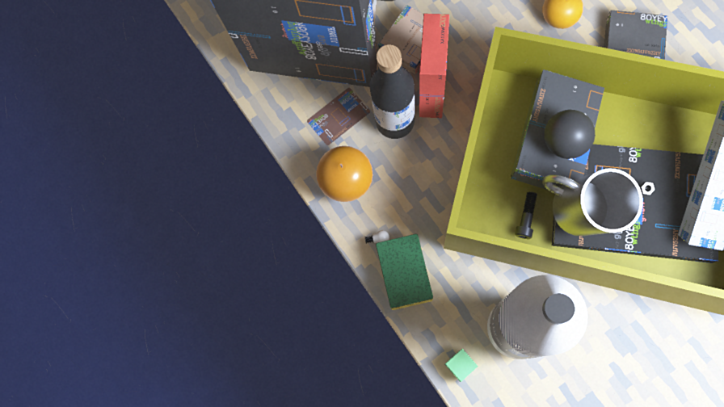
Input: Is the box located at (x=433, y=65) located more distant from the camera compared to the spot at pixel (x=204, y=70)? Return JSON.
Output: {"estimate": false}
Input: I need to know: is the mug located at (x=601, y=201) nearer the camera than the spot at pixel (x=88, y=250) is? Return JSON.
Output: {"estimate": true}
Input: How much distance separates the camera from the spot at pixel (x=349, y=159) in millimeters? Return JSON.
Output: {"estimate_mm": 1025}
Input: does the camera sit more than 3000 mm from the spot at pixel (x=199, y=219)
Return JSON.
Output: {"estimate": false}
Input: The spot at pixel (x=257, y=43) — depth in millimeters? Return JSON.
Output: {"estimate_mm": 1037}
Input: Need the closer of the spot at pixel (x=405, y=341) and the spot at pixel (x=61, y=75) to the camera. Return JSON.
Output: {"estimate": "spot at pixel (x=405, y=341)"}
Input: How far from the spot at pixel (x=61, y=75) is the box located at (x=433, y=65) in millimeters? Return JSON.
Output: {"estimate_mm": 1447}
